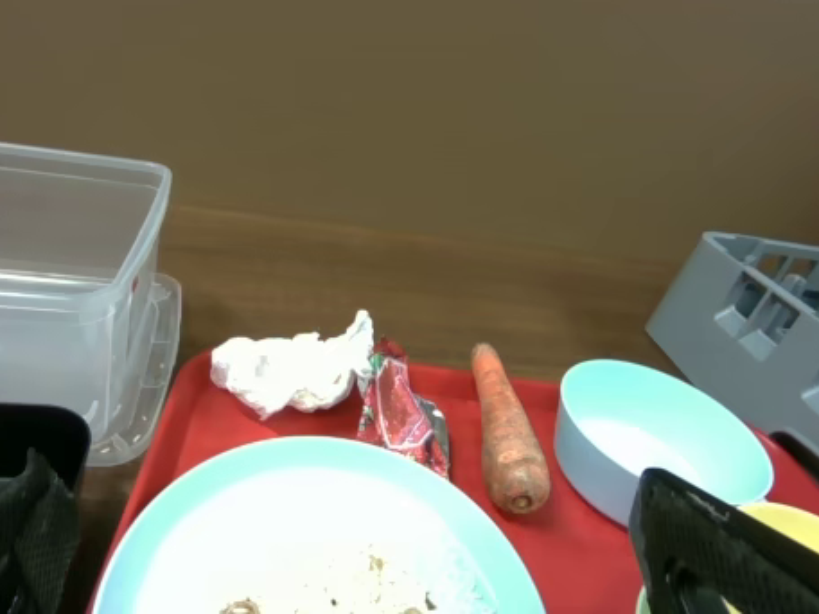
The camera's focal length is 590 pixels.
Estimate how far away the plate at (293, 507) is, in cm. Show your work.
True size ~ 16.9 cm
Edges: (133, 525), (494, 525)
Size in pixels = 494 - 133 = 361 px
Distance from the camera = focal length * true size / size in pixels = 590 * 16.9 / 361 = 27.6 cm
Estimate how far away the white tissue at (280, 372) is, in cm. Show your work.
True size ~ 9.3 cm
Edges: (220, 385), (371, 353)
Size in pixels = sqrt((371 - 220)**2 + (385 - 353)**2) = 154 px
Distance from the camera = focal length * true size / size in pixels = 590 * 9.3 / 154 = 35.6 cm
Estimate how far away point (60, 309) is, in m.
0.25
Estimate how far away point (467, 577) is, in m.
0.27
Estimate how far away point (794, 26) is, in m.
0.58
